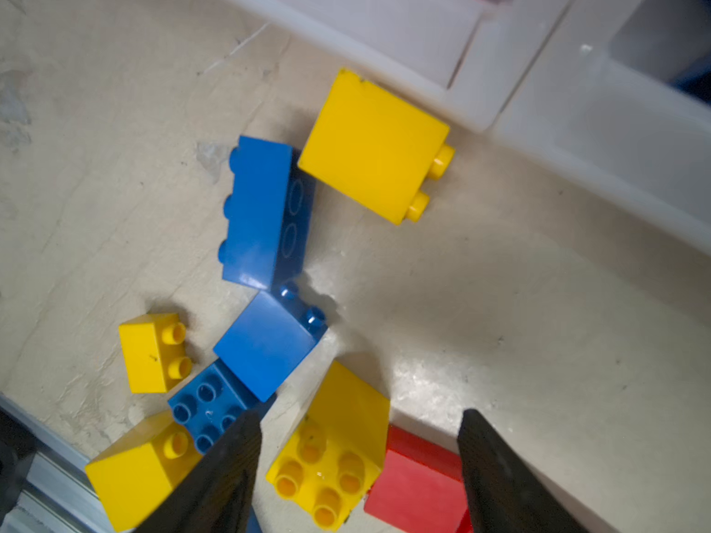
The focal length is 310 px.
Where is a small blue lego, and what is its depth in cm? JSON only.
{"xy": [268, 206], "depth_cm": 10.7}
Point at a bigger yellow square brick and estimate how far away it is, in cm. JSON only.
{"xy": [326, 467], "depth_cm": 10.7}
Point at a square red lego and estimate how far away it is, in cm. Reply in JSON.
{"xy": [418, 495], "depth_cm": 13.0}
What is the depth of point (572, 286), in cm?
12.3
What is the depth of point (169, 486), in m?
0.130
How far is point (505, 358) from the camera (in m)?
0.131
